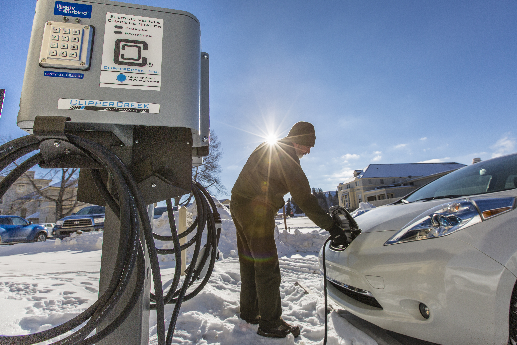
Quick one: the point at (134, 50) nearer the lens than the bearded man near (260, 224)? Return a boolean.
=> True
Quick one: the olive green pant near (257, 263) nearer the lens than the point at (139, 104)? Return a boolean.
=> False
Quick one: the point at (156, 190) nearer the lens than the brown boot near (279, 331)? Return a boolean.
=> True
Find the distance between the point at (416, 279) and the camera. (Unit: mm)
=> Estimated at 1797 mm.
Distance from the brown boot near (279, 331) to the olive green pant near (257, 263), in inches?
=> 19.7 in
